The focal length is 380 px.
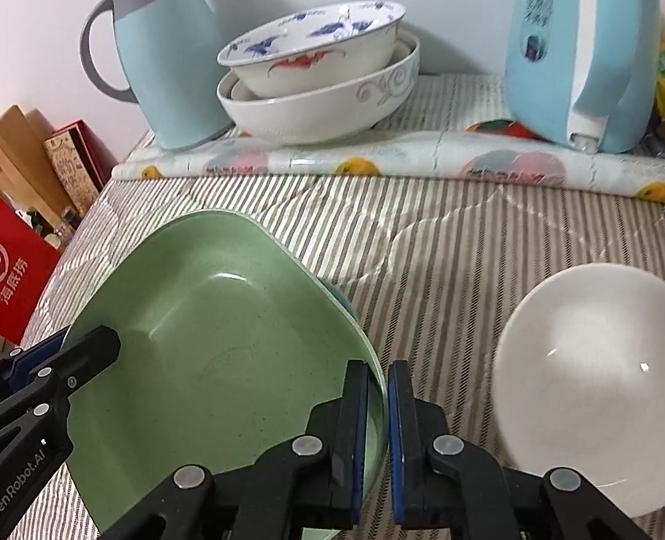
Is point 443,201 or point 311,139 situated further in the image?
point 311,139

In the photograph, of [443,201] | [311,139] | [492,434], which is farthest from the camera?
[311,139]

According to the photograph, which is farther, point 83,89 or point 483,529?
point 83,89

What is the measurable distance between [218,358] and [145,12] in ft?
1.173

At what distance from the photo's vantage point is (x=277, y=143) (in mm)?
342

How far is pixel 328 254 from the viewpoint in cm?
27.7

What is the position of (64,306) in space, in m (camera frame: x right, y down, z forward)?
(-0.297, 0.038, 0.338)

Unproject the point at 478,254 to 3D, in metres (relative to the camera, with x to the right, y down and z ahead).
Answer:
(0.099, -0.011, 0.243)

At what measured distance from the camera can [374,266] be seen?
0.853ft

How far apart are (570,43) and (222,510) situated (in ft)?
1.044

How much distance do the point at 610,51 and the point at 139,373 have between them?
0.316 metres

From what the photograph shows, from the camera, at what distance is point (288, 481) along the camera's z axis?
0.065m

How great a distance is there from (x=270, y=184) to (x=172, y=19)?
8.62 inches

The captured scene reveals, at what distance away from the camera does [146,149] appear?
17.72 inches

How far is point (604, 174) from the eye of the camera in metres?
0.222

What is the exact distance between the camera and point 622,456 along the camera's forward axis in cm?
12.7

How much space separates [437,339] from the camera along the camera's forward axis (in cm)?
21.8

